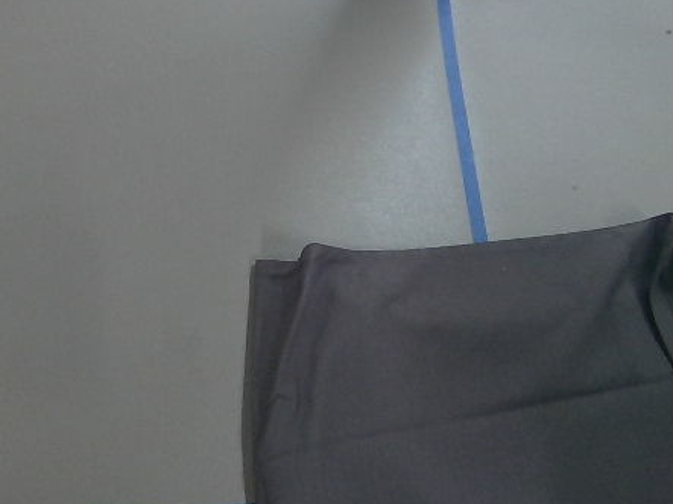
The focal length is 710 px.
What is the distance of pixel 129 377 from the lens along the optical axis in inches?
14.13

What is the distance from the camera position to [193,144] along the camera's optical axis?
41.5cm

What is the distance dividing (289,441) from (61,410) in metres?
0.114

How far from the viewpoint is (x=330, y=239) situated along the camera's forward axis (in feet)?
1.360

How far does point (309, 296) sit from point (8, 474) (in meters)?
0.172

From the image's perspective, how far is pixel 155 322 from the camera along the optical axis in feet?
1.221

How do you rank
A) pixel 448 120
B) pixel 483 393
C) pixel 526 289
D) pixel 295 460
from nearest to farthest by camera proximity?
pixel 295 460 → pixel 483 393 → pixel 526 289 → pixel 448 120

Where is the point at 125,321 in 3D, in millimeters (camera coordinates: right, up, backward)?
(-111, -36, -369)

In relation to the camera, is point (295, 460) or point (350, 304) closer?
point (295, 460)

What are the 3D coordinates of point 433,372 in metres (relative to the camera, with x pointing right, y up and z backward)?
(0.054, -0.067, -0.395)

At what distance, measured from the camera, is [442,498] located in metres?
0.371

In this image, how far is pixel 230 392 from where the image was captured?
1.207ft

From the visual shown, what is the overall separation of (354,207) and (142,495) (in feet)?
0.650

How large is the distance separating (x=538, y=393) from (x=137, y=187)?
256mm

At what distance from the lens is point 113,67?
0.421 metres

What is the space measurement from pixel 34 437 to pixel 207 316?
102 millimetres

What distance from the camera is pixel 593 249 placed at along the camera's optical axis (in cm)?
45.3

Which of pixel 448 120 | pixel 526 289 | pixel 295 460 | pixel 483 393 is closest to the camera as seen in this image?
pixel 295 460

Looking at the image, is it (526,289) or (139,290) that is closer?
(139,290)

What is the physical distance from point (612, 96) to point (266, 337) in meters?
0.309

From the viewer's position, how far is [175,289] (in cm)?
38.1

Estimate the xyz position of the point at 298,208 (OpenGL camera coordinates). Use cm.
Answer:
(-2.2, 2.6, -41.6)

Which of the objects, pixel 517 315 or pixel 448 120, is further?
pixel 448 120
